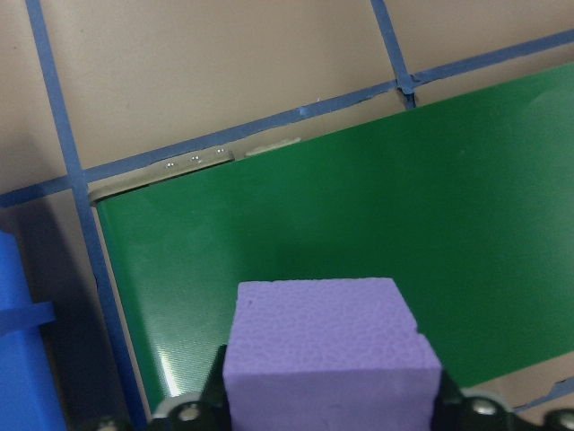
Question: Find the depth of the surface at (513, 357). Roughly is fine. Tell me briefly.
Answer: About 0.21 m from the camera.

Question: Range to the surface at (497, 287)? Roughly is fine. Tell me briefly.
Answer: Close to 0.22 m.

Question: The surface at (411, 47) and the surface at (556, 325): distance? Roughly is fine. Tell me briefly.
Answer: ~0.21 m

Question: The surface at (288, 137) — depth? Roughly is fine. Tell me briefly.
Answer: Estimated at 0.30 m.

